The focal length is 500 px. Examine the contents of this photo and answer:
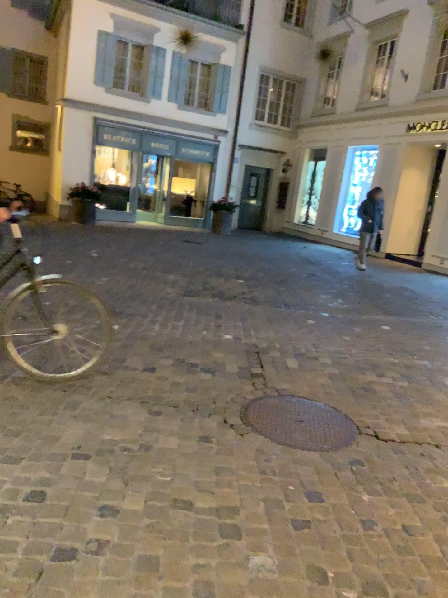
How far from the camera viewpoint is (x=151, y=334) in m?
4.30

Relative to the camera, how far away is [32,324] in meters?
3.95

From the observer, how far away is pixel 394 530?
211cm

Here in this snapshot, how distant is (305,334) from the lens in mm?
4867

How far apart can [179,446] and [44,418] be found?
2.50ft

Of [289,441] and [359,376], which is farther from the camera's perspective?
[359,376]

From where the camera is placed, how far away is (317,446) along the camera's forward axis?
9.14ft

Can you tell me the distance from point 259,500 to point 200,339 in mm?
2228

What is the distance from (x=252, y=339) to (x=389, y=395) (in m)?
1.34

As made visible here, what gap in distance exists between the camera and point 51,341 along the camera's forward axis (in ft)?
12.1

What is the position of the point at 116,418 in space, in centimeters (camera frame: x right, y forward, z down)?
(-60, 282, 71)

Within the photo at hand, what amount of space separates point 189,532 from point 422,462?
146 cm

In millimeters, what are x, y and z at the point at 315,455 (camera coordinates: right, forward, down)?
(493, 2676, 875)

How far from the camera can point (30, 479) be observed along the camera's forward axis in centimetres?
213

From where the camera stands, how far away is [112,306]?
4.98 metres

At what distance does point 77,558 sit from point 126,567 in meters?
0.18

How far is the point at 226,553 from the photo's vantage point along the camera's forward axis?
1.85 metres

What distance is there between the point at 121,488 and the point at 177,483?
10.0 inches

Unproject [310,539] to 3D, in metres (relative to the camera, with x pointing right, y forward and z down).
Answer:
(0.35, 1.99, 0.99)
